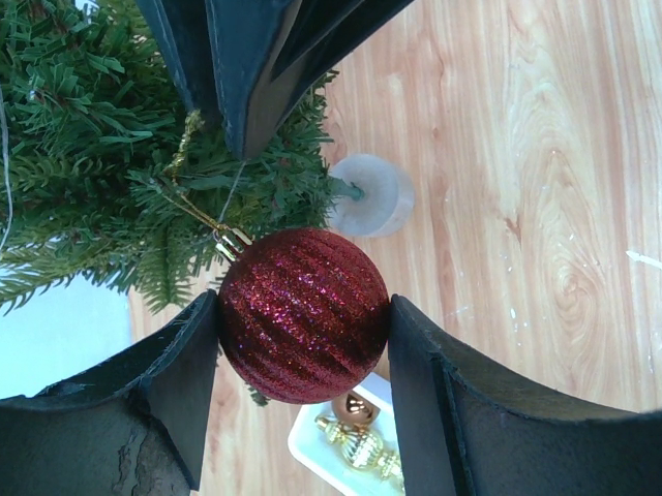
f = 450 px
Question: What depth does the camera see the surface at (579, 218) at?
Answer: 0.372 meters

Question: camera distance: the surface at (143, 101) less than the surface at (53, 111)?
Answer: nope

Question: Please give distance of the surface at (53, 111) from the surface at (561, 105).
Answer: 0.380 meters

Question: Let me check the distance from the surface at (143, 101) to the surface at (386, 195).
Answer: 0.275 meters

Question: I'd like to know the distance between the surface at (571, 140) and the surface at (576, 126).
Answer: 0.011 meters

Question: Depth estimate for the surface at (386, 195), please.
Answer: 0.396 meters

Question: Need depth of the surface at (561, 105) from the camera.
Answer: 0.378 meters

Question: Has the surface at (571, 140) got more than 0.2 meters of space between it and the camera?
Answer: yep

